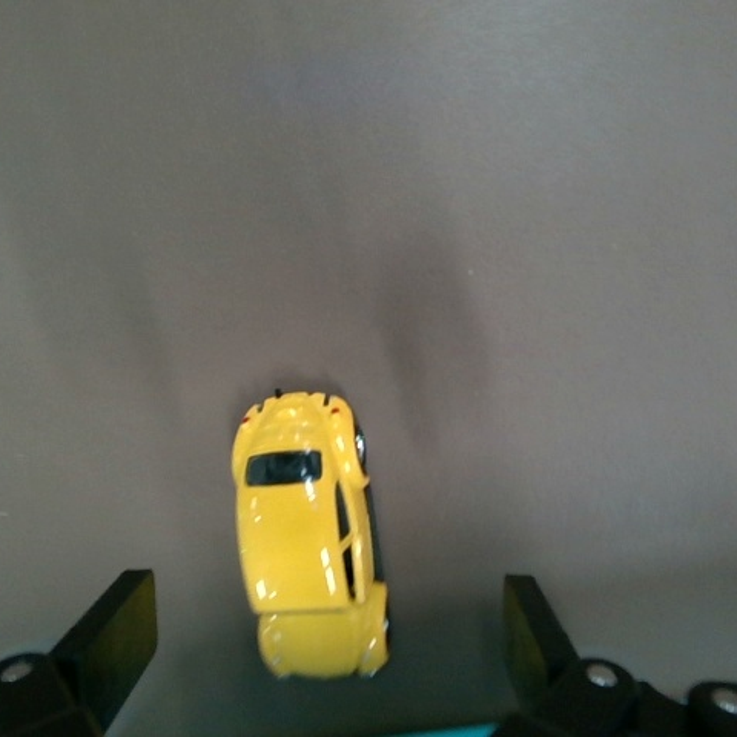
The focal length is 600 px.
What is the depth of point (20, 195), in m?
0.221
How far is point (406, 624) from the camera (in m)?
0.226
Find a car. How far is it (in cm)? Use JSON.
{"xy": [310, 567], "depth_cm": 19.1}
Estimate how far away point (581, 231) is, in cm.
19.6
